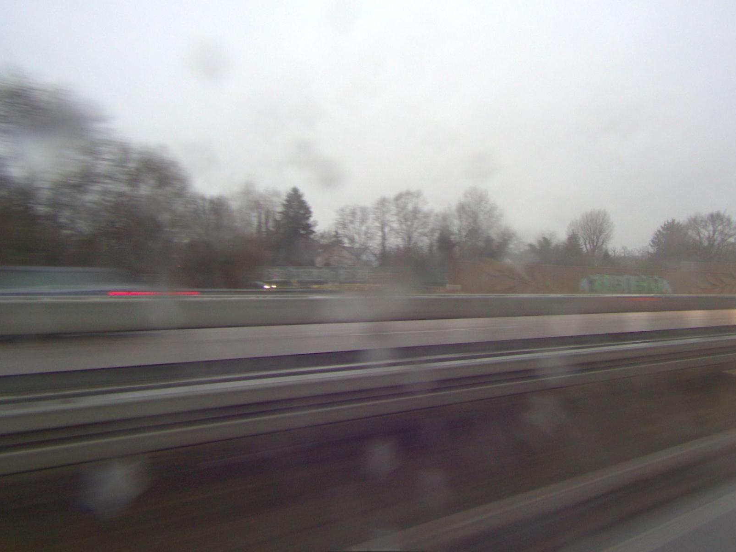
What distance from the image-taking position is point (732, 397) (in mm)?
5448

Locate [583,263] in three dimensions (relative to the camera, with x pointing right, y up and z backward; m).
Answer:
(22.54, 1.23, -46.98)

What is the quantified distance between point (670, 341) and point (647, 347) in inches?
16.1

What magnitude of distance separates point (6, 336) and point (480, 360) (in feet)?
10.4

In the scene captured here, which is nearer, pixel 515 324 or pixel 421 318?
pixel 421 318

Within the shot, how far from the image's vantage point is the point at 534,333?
16.7ft

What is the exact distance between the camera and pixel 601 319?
508 cm

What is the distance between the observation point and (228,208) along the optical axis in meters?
39.7

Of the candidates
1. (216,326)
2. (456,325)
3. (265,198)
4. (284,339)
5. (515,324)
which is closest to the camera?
(216,326)

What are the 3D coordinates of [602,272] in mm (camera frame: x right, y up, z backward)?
(25289, 375, -48165)

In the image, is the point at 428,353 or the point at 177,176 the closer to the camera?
the point at 428,353

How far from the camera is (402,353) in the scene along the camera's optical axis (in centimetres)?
393

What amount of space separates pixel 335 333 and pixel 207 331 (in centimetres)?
90

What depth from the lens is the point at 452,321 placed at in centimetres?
388

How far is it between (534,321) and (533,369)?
417mm

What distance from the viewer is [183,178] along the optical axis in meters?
30.1

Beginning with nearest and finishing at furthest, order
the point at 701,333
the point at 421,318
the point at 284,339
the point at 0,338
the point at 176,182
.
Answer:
the point at 0,338 → the point at 284,339 → the point at 421,318 → the point at 701,333 → the point at 176,182

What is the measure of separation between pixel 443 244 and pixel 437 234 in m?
1.82

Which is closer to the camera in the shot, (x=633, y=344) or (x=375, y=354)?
(x=375, y=354)

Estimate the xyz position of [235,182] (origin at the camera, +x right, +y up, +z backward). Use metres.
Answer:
(-11.38, 7.66, -39.14)

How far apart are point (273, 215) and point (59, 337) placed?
39258mm

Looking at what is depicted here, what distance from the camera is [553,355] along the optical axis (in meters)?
4.13

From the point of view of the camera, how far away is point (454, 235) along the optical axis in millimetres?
77480
